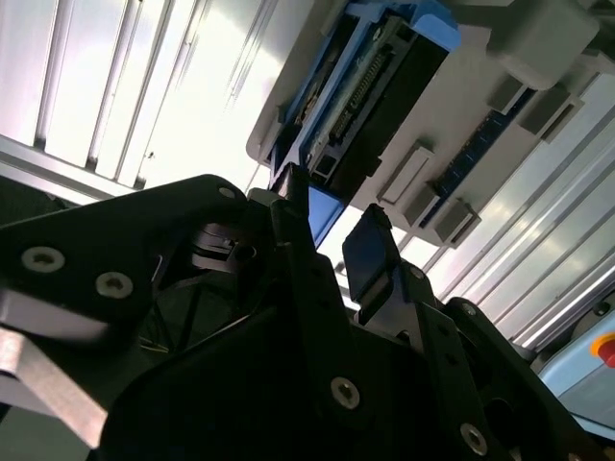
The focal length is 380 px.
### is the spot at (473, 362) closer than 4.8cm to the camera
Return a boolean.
false

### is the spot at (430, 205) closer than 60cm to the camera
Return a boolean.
true

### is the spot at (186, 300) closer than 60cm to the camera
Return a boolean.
false

